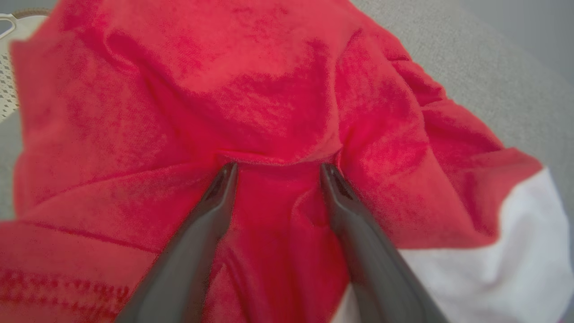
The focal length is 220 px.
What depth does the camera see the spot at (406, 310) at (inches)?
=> 2.0 inches
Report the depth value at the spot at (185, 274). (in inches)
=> 2.3 inches
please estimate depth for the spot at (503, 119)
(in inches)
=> 5.5 inches
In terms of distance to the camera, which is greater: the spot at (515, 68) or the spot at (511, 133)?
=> The spot at (515, 68)
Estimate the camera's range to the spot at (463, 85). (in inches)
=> 5.9 inches
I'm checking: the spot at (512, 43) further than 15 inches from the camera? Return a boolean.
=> False
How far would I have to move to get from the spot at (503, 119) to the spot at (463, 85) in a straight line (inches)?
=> 1.4 inches
